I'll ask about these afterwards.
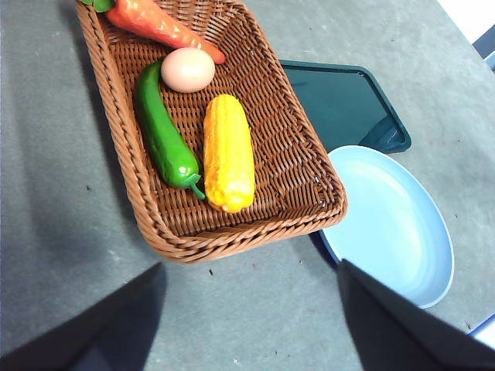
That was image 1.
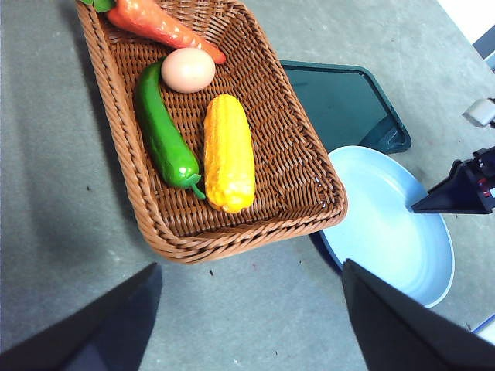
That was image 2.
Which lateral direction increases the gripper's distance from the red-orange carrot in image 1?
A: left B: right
B: right
